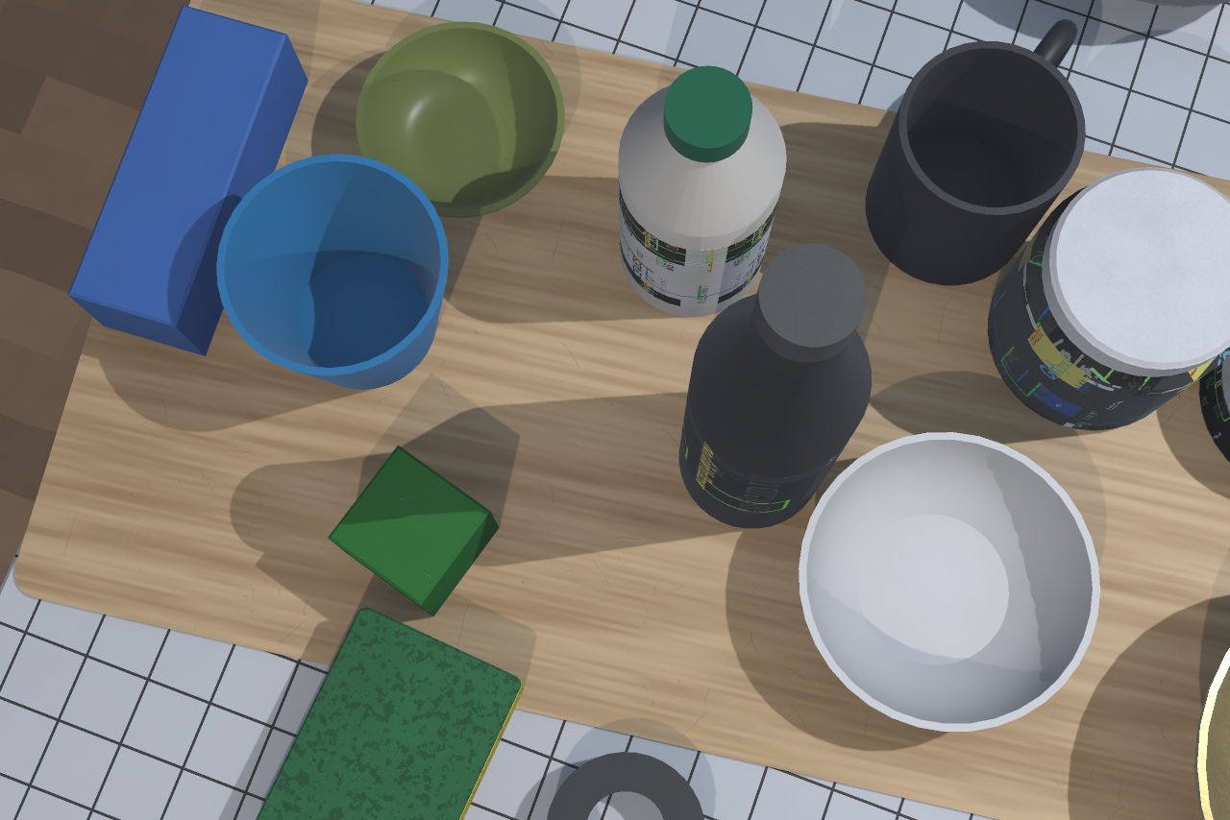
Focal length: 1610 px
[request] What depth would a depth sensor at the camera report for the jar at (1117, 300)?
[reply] ~583mm
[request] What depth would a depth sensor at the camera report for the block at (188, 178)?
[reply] ~648mm
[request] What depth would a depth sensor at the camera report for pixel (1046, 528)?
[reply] ~640mm
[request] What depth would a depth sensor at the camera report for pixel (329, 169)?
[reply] ~623mm
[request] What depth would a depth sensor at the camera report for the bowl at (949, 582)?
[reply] ~653mm
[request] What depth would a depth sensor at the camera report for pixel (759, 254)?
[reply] ~644mm
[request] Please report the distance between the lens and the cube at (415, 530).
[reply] ~618mm
